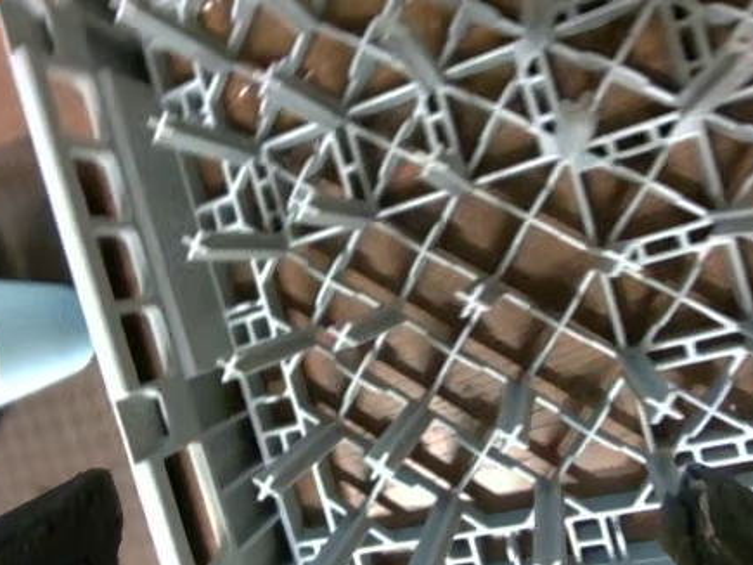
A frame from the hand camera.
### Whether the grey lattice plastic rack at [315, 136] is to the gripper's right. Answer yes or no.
No

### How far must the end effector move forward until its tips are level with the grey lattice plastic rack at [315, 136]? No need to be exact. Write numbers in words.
Two hundred forty millimetres

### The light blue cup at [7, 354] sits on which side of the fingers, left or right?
Left

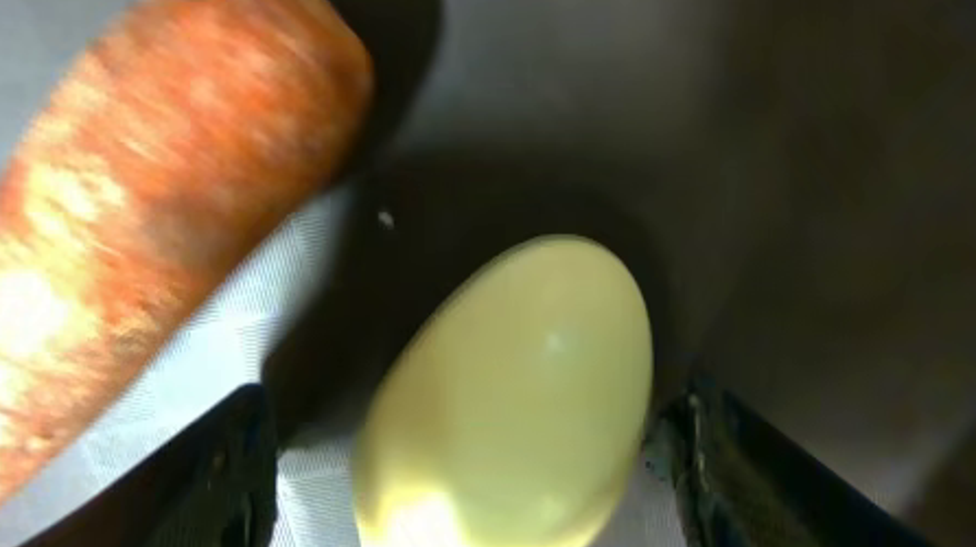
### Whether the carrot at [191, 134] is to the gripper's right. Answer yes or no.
No

